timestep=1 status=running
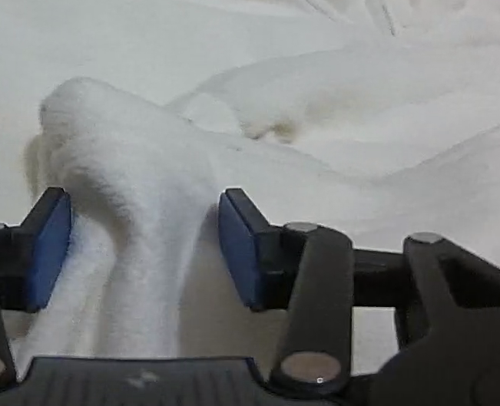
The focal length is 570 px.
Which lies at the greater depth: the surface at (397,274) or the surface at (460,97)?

the surface at (460,97)

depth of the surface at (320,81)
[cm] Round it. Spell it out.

twenty-four centimetres

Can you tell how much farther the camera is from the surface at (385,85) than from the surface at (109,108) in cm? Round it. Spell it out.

eleven centimetres

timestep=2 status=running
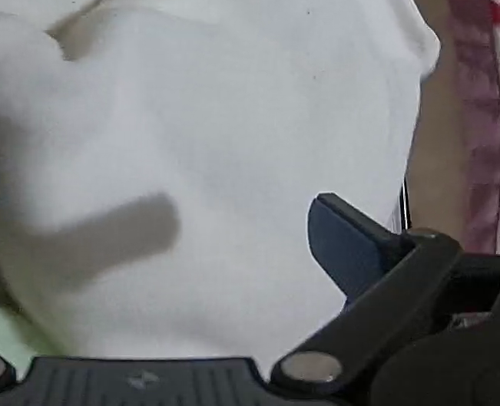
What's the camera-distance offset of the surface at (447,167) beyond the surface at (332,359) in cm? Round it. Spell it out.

sixty-two centimetres

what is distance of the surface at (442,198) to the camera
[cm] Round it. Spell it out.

seventy-two centimetres

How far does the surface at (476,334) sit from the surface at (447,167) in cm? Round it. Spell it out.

sixty-five centimetres

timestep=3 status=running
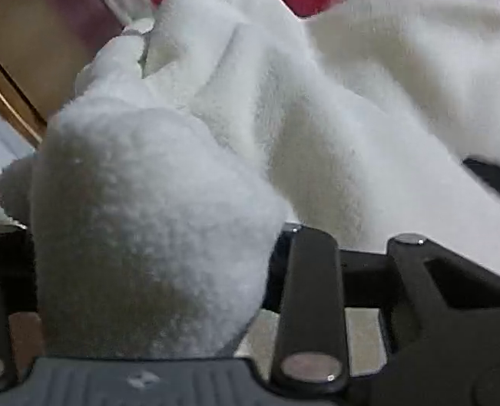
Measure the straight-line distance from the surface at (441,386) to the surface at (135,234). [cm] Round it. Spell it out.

five centimetres

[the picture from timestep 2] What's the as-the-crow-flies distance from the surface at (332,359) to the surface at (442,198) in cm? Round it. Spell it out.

sixty-nine centimetres

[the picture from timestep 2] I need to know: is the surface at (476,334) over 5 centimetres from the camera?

yes

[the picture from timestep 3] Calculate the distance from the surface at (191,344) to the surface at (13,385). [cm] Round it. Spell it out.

three centimetres

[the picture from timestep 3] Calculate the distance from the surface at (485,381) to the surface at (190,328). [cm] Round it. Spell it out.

four centimetres

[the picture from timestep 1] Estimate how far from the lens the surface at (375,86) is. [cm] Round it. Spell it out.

twenty-six centimetres

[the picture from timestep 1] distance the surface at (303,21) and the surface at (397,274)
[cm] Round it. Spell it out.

twenty-one centimetres

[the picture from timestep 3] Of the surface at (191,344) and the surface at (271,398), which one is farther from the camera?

the surface at (191,344)

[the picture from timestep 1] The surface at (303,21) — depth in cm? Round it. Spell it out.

twenty-nine centimetres

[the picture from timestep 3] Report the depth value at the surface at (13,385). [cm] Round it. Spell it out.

seven centimetres

